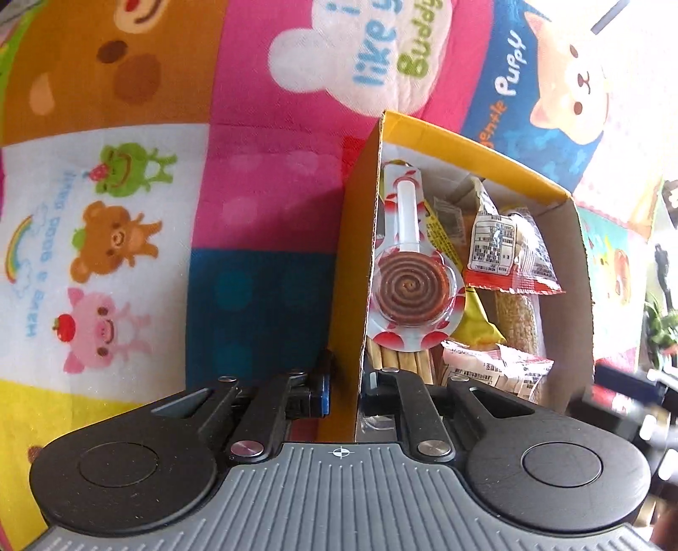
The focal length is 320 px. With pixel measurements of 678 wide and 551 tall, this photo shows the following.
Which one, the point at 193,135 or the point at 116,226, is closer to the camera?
the point at 116,226

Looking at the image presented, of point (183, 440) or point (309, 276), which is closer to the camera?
point (183, 440)

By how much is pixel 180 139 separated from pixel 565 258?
0.917 ft

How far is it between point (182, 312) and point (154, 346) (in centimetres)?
2.6

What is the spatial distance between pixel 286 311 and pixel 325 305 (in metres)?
0.02

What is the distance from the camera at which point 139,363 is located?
0.14m

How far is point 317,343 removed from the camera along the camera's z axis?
6.90 inches

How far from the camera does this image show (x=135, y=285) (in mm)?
154

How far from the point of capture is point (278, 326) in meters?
0.17

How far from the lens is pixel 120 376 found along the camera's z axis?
13.8 centimetres

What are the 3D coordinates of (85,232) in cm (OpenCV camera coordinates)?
(-16.2, -2.9, 15.1)

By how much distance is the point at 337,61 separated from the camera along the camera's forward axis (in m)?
0.18

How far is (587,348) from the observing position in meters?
0.16

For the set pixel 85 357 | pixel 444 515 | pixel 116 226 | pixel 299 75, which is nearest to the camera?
pixel 444 515

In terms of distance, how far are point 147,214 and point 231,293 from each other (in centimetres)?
7.5

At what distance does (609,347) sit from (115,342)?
440mm

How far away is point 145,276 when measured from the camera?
0.16 m

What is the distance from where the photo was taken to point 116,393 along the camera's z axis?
134 mm

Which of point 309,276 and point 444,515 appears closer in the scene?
point 444,515

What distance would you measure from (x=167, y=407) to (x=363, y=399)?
0.06m

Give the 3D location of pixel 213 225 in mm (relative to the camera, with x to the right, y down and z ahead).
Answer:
(-76, -32, 176)

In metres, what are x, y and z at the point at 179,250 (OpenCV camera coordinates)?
(-0.094, -0.017, 0.168)

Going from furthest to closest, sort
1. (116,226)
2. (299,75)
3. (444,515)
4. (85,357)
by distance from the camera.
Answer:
1. (299,75)
2. (116,226)
3. (85,357)
4. (444,515)
